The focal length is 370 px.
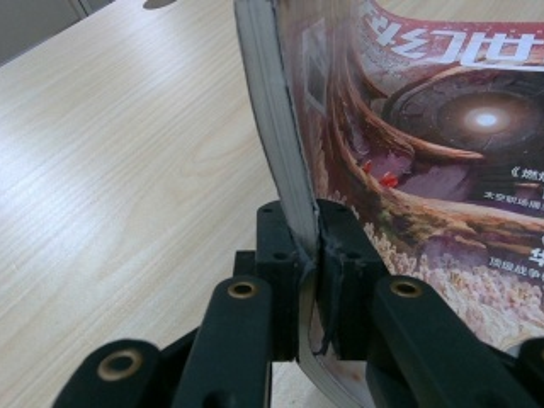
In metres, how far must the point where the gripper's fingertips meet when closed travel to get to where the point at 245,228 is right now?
0.078

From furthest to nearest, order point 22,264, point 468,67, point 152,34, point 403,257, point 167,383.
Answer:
point 152,34 → point 468,67 → point 22,264 → point 403,257 → point 167,383

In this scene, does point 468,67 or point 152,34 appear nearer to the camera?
point 468,67

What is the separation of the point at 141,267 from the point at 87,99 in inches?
7.98

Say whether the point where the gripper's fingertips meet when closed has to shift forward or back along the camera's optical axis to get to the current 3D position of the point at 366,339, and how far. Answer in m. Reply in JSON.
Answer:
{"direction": "back", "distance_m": 0.037}

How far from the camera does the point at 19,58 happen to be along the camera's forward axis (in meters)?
0.416

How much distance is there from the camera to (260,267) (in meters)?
0.076

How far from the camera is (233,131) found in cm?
24.1

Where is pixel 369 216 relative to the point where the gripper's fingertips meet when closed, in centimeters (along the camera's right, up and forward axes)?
(3.5, 0.2, 5.6)

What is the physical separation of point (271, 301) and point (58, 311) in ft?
0.517

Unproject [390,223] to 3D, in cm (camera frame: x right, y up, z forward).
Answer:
(5.4, -0.9, 16.7)

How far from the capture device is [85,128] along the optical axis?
28.7cm

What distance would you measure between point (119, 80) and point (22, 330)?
0.227 meters

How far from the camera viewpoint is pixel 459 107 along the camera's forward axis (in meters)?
0.209

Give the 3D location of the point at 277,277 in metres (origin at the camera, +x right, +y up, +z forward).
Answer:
(0.001, -0.015, 0.076)

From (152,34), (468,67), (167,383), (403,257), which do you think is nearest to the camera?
(167,383)

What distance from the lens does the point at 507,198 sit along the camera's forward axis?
0.166 metres

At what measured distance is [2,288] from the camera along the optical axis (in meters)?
0.197

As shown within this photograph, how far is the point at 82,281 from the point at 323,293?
15.2 cm

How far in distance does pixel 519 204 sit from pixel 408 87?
9.9cm

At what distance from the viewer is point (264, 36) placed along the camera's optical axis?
2.74 inches

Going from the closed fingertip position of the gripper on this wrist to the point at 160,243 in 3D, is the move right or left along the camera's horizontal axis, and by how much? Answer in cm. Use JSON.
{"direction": "left", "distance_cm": 6.8}

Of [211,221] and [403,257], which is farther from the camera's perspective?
[211,221]

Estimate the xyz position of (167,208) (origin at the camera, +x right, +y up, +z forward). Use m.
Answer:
(-0.059, -0.002, 0.208)

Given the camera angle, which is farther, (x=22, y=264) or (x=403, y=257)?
(x=22, y=264)

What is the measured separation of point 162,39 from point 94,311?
0.288m

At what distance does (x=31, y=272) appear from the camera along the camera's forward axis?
7.86 inches
